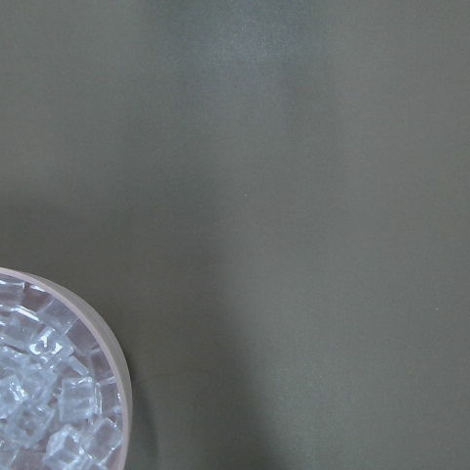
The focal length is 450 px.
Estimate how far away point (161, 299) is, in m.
0.376
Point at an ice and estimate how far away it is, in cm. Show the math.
Location: (77, 397)
Edges: (76, 378), (76, 421)
Apparent span = 421 - 378 = 43 px
True span ≈ 3.0 cm
Depth = focal length × true span / apparent span = 450 × 3.0 / 43 = 31.4 cm
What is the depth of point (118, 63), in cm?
37.7
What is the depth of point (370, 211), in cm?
36.2
